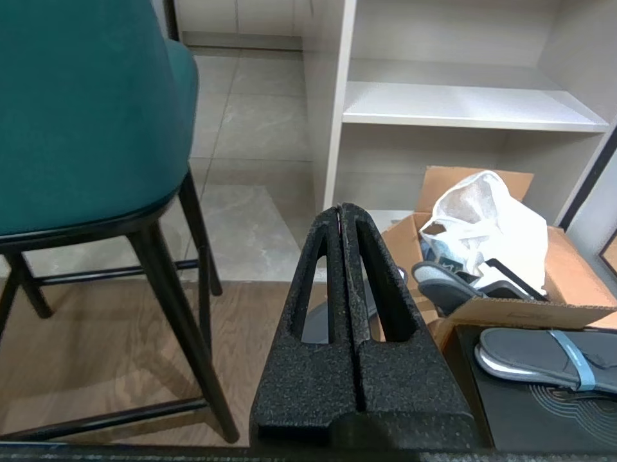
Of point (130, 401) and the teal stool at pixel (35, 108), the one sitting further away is point (130, 401).
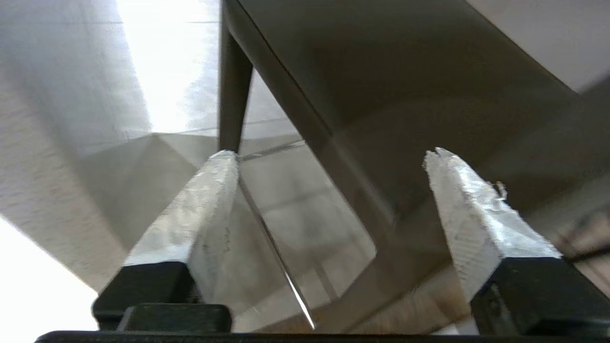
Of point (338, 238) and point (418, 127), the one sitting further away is point (338, 238).
